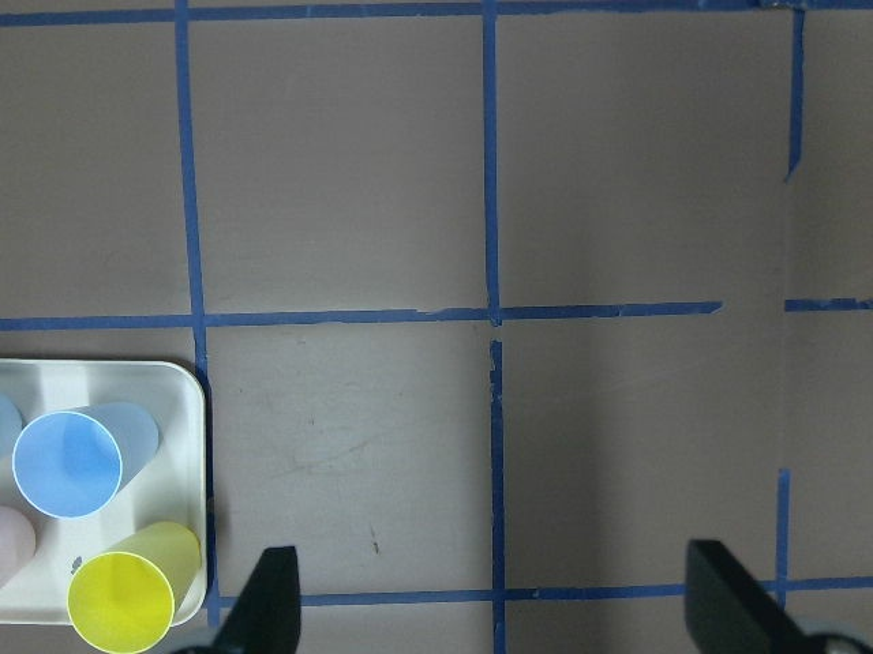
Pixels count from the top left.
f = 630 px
In the photo, the IKEA cup at pixel [79, 455] is found to the left of the gripper.
Moving straight along its axis, the tool tip reaches the level of the IKEA cup at pixel [79, 455] after 31.4 cm.
